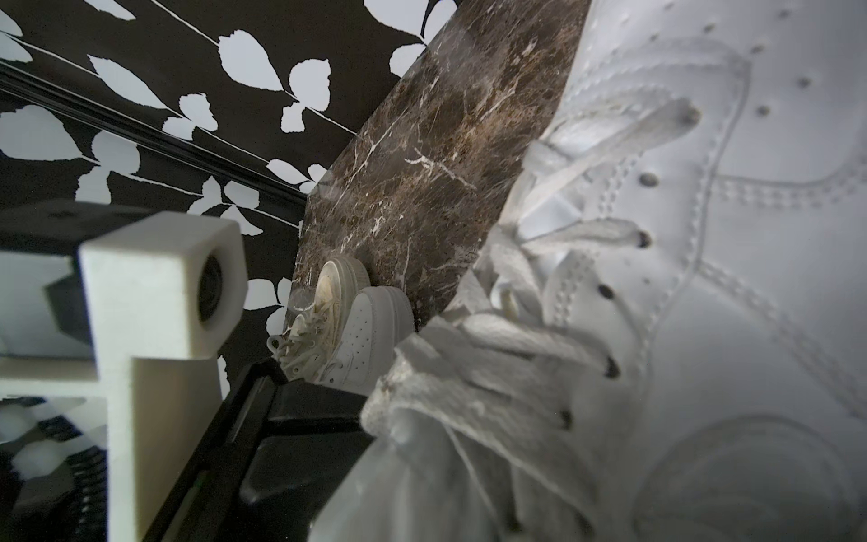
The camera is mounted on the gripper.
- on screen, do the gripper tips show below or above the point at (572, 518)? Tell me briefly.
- The gripper tips appear above the point at (572, 518) in the image.
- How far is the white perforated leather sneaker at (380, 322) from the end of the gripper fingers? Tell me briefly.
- Estimated at 0.200 meters.
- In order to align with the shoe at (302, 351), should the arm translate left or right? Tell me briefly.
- left
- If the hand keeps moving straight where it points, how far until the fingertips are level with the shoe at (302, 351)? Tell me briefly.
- I'd say 0.219 meters.
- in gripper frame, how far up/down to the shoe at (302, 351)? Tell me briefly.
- You'd move 0.141 meters down.
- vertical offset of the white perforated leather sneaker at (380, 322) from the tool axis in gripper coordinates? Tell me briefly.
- Move 0.076 meters down.
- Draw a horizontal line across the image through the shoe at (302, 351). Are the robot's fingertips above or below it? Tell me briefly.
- In the image, the robot's fingertips are below the shoe at (302, 351).
